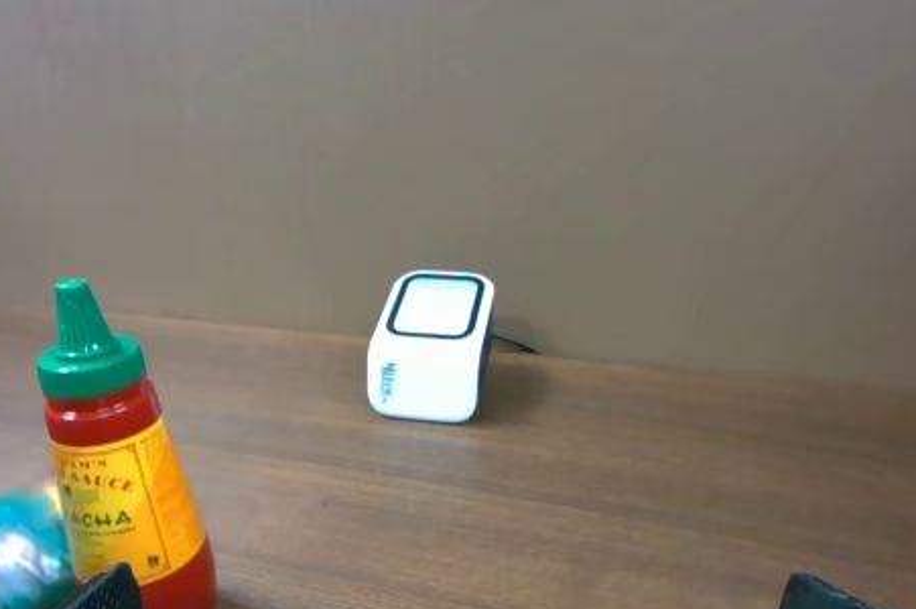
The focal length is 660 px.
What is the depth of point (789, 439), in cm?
50.0
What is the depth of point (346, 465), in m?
0.472
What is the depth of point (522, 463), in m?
0.473
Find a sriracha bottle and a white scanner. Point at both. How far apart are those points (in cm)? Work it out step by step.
Sriracha bottle: at (120, 478), depth ≈ 27.7 cm
White scanner: at (431, 348), depth ≈ 51.3 cm
Gap in the image plane ≈ 13.5 cm
Depth gap = 51.3 - 27.7 = 23.6 cm
Total distance = √(gap in the image plane² + depth gap²) = √(13.5² + 23.6²) = 27.2 cm
